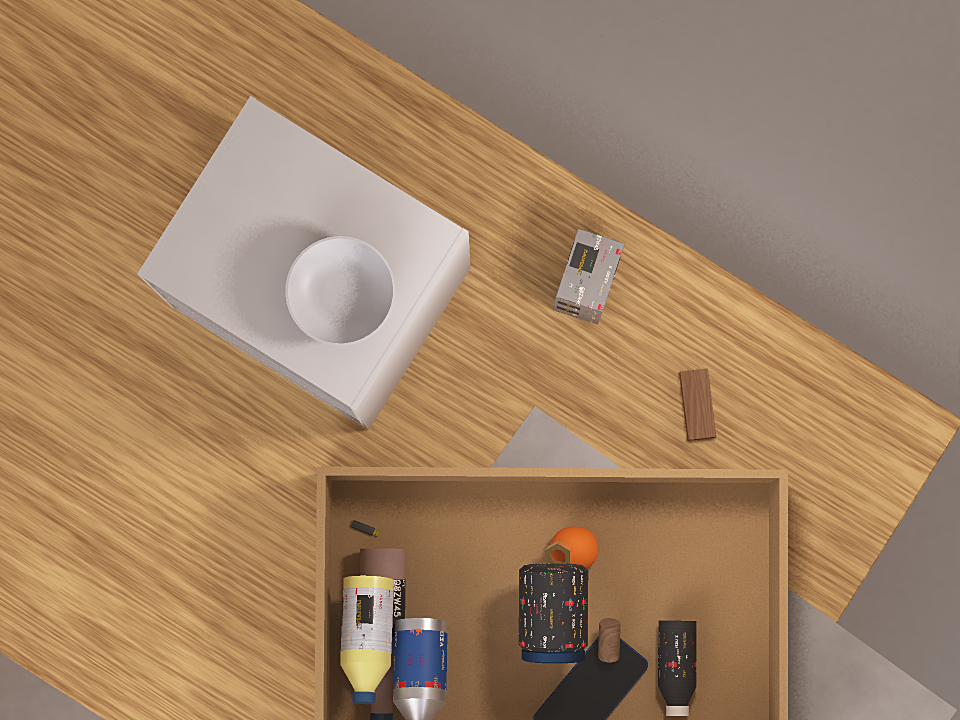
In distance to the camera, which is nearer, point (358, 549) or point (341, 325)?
point (341, 325)

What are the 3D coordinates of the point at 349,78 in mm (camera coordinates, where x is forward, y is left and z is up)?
(4639, 174, 376)

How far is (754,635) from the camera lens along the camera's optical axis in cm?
457.9

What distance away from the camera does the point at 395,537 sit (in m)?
4.589

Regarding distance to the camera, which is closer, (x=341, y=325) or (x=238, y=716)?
(x=341, y=325)

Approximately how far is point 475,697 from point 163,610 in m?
0.427

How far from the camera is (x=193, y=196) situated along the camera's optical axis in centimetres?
418.0

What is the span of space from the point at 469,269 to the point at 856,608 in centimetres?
109.4

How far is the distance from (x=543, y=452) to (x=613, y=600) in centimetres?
21.6

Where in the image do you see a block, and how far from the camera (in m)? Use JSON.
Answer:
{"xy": [697, 404], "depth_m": 4.574}

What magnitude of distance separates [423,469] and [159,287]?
1.519 ft

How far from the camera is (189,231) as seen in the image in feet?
13.707

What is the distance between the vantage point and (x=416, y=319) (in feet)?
13.857

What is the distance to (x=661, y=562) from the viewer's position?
4586mm

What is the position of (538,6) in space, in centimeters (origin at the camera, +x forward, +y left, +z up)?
(545.0, -9.2, 55.4)

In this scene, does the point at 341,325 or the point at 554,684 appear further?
the point at 554,684

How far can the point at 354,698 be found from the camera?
4454 millimetres

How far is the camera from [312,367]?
4165mm

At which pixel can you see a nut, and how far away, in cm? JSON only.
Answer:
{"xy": [561, 547], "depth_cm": 450.8}
